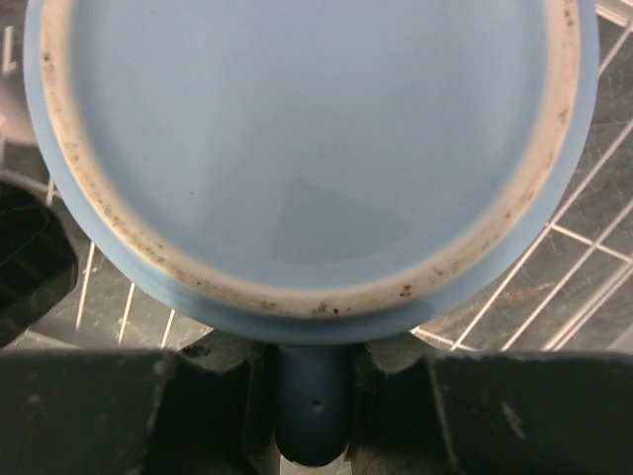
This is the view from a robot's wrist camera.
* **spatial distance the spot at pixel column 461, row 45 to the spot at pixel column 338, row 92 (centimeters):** 2.5
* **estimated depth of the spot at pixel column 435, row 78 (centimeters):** 7.2
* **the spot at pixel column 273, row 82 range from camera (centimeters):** 7.2
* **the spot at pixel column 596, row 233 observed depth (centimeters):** 23.8
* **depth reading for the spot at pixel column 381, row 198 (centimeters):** 7.1
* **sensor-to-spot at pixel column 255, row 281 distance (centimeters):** 6.9
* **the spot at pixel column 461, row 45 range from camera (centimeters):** 7.2
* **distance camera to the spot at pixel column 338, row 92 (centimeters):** 7.2
